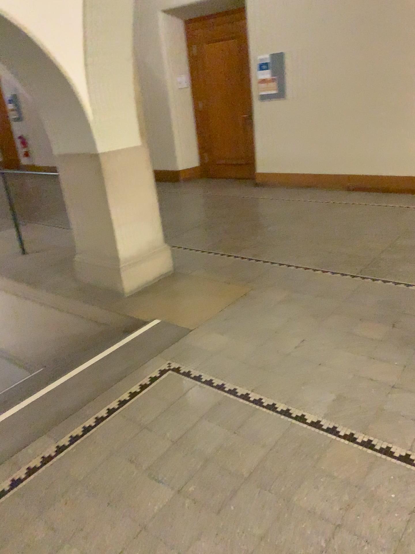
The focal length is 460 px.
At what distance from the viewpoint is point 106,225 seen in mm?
3615

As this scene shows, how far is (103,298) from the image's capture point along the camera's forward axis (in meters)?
3.84

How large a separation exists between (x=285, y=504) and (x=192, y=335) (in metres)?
1.43

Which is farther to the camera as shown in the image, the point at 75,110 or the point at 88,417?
the point at 75,110

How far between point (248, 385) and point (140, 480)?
2.60 ft

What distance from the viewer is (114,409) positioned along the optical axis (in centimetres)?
242

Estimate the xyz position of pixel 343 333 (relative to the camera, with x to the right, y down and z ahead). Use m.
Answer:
(0.86, 0.39, 2.88)

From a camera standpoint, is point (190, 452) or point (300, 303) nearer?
point (190, 452)

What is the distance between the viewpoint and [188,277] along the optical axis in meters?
4.01

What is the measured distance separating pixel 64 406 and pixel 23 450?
1.08ft

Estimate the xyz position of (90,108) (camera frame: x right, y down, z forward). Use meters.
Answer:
(-0.83, -1.16, 3.28)

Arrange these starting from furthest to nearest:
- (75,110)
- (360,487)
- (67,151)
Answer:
1. (67,151)
2. (75,110)
3. (360,487)

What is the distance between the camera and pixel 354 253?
4113mm

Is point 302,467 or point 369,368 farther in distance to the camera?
point 369,368

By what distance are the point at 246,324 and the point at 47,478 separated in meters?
1.57

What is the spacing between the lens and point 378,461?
1.91 m

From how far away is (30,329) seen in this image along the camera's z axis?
4664 millimetres

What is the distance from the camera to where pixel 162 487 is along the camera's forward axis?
6.28 ft

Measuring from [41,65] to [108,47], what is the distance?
0.48 m

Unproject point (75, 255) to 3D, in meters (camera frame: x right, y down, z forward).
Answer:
(-1.17, -0.14, 4.09)

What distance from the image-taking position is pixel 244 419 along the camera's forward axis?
2.24 metres

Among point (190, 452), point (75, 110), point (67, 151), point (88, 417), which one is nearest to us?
point (190, 452)

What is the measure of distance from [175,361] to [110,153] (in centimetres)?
168
